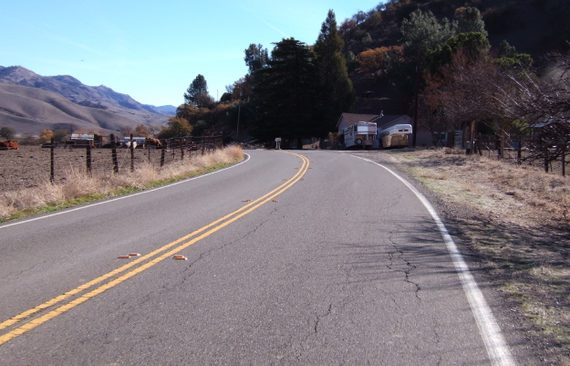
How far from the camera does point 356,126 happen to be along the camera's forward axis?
5643cm

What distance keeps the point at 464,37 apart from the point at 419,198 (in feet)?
123

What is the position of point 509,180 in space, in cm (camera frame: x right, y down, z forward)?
(823, -10, 1788)

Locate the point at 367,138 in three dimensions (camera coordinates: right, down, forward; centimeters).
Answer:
(935, -510, 5590)

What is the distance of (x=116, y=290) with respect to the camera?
5711 millimetres

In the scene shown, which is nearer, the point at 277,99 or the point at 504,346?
the point at 504,346

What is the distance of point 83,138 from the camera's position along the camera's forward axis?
64.5 m

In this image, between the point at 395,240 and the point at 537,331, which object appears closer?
the point at 537,331

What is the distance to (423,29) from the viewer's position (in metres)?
69.1

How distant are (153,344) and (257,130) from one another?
233ft

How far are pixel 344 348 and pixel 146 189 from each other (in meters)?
13.4

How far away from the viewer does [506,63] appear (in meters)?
40.2

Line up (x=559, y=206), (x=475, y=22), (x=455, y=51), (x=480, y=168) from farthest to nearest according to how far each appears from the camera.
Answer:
(x=475, y=22), (x=455, y=51), (x=480, y=168), (x=559, y=206)

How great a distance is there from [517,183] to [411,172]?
575cm

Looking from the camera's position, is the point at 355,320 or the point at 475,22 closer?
the point at 355,320

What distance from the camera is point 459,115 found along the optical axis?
112 feet

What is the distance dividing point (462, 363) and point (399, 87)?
7649cm

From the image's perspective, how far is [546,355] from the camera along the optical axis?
399 cm

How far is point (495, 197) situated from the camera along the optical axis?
13928 mm

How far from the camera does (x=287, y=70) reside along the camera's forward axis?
73.7 metres

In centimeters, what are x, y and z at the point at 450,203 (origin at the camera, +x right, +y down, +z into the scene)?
(435, 52, 1284)

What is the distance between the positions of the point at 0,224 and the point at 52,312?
6395 mm

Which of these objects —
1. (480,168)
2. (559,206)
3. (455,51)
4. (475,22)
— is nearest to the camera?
(559,206)
